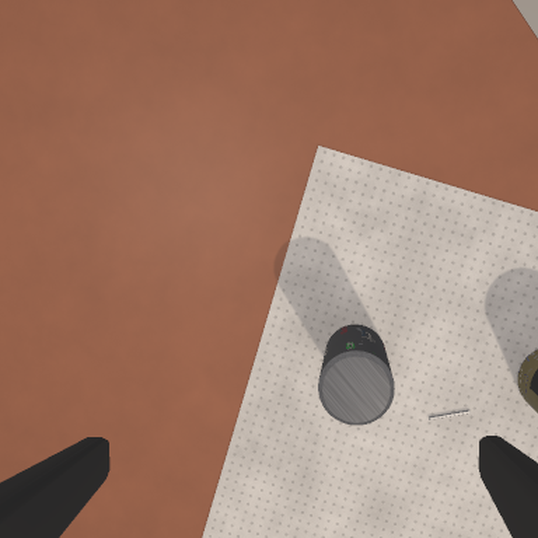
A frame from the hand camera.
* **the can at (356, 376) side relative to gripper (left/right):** Right.
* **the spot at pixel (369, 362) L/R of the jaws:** Right.
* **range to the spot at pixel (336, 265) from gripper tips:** 41.9 cm.
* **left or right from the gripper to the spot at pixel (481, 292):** Right.
